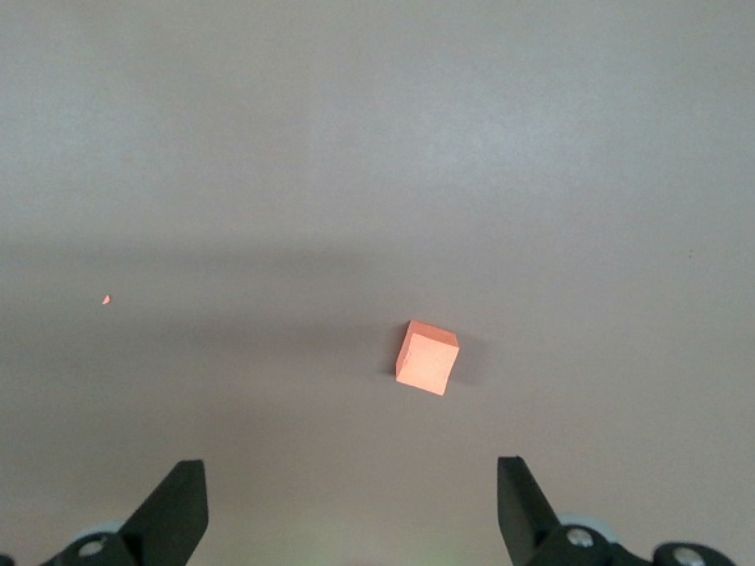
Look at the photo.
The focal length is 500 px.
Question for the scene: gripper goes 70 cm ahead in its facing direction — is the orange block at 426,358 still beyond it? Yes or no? no
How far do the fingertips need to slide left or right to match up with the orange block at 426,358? 6.2 cm to the right
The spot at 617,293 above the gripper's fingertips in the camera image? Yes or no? yes
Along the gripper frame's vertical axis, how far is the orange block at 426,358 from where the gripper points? 7.2 cm down
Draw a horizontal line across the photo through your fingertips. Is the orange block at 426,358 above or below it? above
